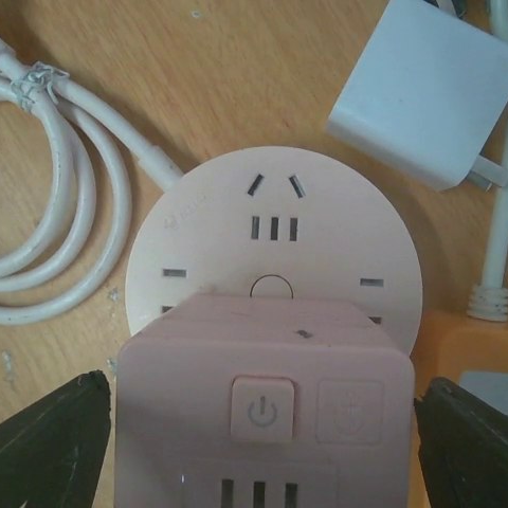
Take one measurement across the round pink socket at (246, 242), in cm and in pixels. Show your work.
Physical span ≈ 9.4 cm
Opposite edges: (137, 235), (416, 254)
Span in the image = √((416 − 137)² + (254 − 235)²) = 280 px
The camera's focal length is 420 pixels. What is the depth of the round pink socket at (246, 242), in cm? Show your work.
Depth = focal length × physical span / span in the image = 420 × 9.4 / 280 = 14.1 cm
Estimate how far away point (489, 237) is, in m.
0.156
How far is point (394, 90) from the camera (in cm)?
13.6
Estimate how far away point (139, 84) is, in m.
0.167
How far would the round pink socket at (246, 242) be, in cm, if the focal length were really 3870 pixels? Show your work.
Depth = focal length × physical span / span in the image = 3870 × 9.4 / 280 = 129.9 cm
